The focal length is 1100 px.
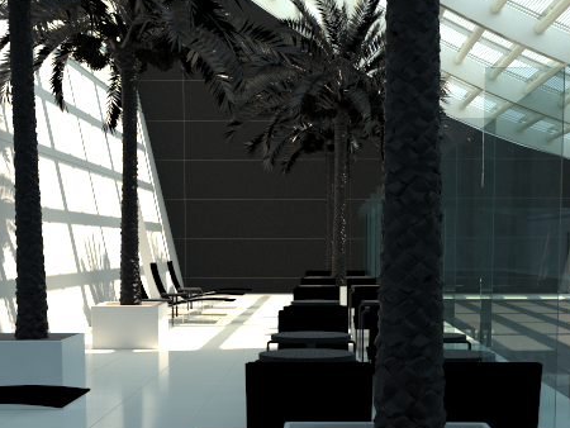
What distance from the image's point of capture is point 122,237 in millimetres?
16600

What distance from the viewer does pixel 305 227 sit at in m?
35.4

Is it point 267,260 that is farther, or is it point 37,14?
point 267,260

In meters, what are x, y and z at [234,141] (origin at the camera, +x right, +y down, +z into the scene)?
(-1.58, -2.23, 35.52)

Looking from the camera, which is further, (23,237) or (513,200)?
(23,237)

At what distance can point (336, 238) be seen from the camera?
23874 mm

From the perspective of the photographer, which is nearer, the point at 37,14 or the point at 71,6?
the point at 37,14

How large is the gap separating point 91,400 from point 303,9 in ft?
48.9

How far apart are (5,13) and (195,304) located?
46.3 ft

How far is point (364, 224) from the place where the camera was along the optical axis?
98.2ft

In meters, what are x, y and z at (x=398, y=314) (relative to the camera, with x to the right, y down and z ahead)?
(0.50, 0.45, 4.88)

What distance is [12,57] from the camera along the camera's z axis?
10.9 meters

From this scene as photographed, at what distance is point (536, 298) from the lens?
7.21 m

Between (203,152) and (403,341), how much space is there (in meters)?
30.9

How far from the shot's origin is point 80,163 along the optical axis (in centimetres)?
2376

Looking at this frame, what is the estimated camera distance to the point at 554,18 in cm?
2112

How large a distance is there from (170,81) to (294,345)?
25513mm

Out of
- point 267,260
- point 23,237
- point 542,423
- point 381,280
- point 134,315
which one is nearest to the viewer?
point 381,280

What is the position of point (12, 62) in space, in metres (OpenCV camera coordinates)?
(-2.61, -1.42, 10.88)

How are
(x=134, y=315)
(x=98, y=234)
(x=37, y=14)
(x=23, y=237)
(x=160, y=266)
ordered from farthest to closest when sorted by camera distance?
(x=160, y=266) → (x=98, y=234) → (x=134, y=315) → (x=37, y=14) → (x=23, y=237)

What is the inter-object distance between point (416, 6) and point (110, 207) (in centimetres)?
2161

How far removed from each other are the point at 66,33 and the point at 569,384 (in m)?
10.1

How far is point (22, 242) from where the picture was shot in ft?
35.3
